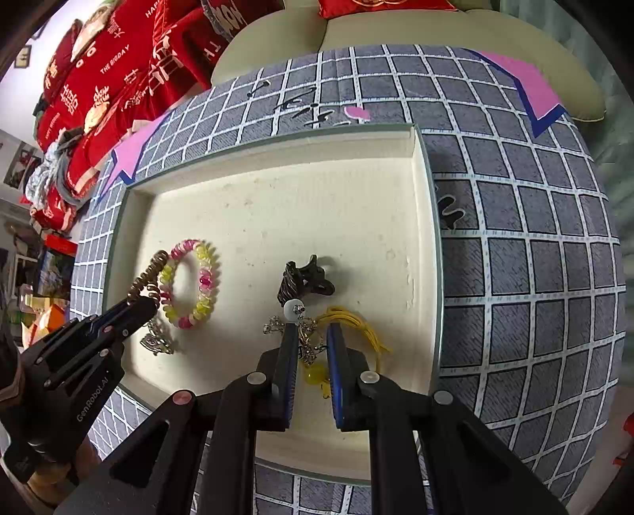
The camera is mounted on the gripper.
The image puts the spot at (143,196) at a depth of 225 mm.
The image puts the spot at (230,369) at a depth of 160 mm.
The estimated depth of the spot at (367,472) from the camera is 100 mm.
